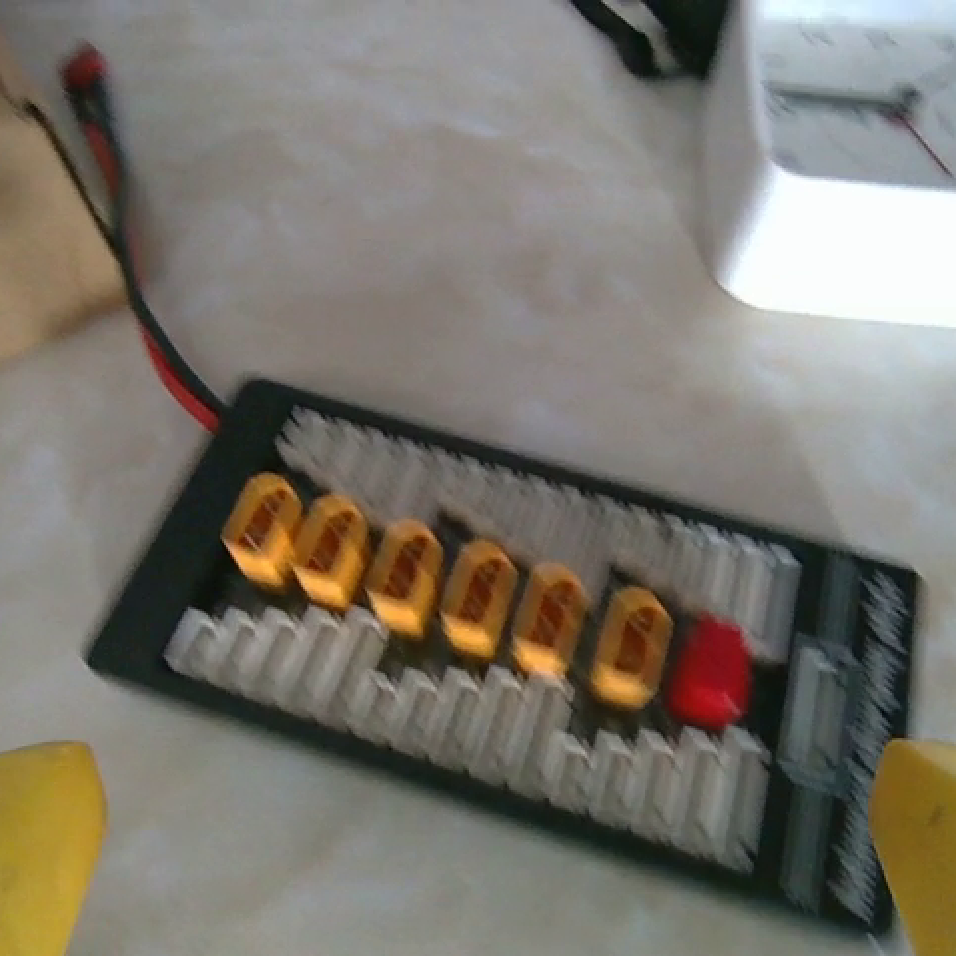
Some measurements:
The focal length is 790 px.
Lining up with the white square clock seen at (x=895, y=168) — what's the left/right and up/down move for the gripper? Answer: right: 98 mm and up: 60 mm
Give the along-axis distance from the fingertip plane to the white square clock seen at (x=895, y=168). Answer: about 131 mm
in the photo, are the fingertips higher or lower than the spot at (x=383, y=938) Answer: higher
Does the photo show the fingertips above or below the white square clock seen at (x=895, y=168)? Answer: below
